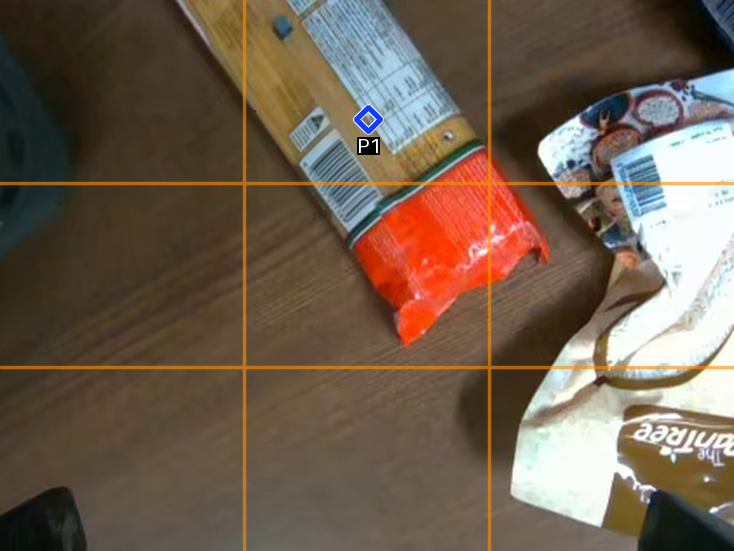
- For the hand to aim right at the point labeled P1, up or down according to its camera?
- Up.
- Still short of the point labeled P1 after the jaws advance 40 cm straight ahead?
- No.
